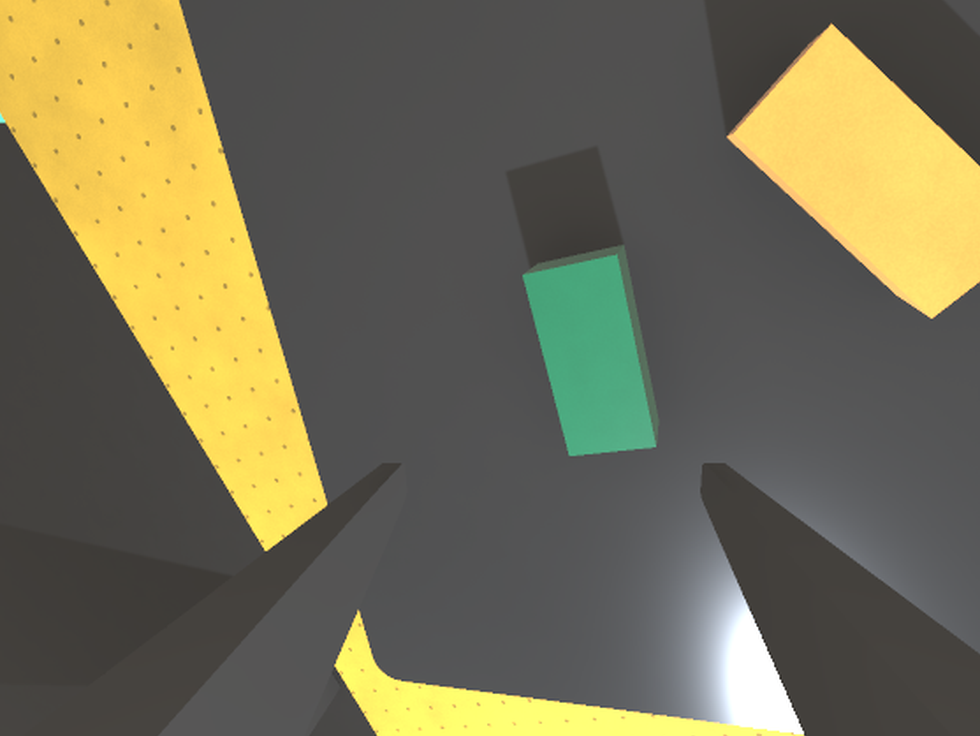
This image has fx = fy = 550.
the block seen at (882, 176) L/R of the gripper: right
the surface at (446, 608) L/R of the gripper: left
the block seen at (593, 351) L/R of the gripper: right
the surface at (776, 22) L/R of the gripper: right
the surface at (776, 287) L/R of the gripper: right
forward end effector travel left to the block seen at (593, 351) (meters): 0.07
